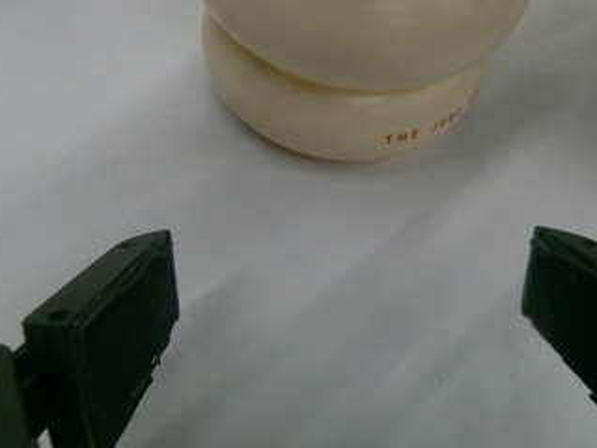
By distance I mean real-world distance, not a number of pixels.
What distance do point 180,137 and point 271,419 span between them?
0.100 metres

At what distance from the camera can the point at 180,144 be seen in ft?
0.485

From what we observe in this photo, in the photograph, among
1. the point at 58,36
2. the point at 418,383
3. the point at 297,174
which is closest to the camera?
the point at 418,383

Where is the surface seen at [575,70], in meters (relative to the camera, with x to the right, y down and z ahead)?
(0.128, -0.071, 0.182)

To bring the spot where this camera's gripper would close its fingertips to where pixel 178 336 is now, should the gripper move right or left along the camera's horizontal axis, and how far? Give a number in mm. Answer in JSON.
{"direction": "left", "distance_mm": 47}

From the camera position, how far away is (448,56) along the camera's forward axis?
10.3 cm

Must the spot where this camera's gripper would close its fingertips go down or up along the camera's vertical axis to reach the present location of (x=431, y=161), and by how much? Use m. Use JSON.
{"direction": "up", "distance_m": 0.031}

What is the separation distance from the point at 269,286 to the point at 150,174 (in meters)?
0.058

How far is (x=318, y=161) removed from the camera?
0.148 m

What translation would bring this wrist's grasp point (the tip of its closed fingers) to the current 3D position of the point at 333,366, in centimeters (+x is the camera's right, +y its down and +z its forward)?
(-0.2, 3.3, 0.2)

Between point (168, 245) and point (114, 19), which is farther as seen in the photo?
point (114, 19)

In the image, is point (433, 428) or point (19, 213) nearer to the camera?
point (433, 428)

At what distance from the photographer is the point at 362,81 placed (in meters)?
0.106

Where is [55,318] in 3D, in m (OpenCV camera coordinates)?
(-0.038, 0.015, 0.064)

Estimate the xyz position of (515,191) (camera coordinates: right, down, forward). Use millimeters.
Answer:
(81, -12, 147)

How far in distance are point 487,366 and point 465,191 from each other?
6.1 cm

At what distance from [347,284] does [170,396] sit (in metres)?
0.059

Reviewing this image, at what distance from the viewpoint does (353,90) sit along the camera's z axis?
0.382 ft

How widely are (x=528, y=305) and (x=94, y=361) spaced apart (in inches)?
3.29

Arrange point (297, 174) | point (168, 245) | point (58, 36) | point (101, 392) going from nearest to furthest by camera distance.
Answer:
point (101, 392), point (168, 245), point (297, 174), point (58, 36)

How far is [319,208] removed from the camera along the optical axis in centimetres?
13.9

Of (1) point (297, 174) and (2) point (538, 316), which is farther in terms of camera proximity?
(1) point (297, 174)

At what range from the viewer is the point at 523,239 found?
0.453 feet

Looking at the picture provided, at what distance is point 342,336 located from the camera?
119mm

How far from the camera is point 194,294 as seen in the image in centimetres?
12.2

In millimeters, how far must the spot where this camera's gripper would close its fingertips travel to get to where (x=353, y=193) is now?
35

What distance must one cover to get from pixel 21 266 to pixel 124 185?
0.039m
